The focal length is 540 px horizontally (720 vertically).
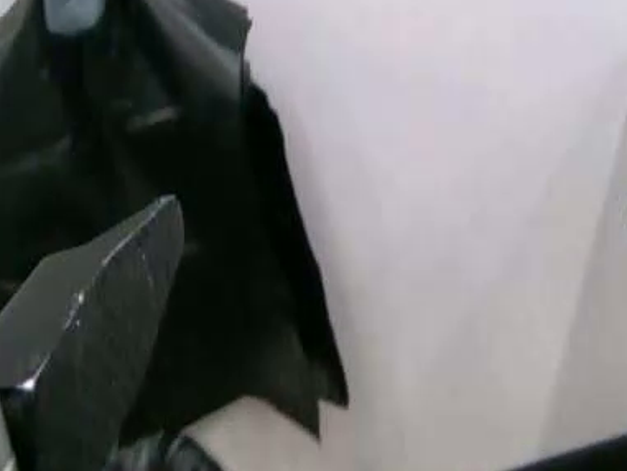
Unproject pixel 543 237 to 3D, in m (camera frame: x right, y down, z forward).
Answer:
(0.236, 0.002, 0.533)

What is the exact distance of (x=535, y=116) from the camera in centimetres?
49.6

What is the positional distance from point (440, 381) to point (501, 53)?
0.269 metres

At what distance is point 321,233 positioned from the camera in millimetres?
534

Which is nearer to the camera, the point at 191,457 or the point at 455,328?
the point at 191,457

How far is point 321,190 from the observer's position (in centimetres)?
52.0

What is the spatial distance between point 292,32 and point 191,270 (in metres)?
0.186

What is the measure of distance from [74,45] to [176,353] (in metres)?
0.229

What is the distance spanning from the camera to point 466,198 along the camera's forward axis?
0.520m

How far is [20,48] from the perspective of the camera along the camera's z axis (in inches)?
16.67

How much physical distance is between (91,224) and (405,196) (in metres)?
0.286

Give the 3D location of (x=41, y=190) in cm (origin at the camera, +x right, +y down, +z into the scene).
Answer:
(-22.3, -2.8, 45.0)

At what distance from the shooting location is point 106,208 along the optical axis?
1.529ft

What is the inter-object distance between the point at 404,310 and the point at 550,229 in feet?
0.534

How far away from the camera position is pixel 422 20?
0.472 meters

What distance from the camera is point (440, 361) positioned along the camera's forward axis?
574 millimetres

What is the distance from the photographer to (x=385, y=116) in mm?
497

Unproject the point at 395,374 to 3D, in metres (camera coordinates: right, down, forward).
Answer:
(0.089, 0.113, 0.579)

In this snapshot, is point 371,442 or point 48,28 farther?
point 371,442
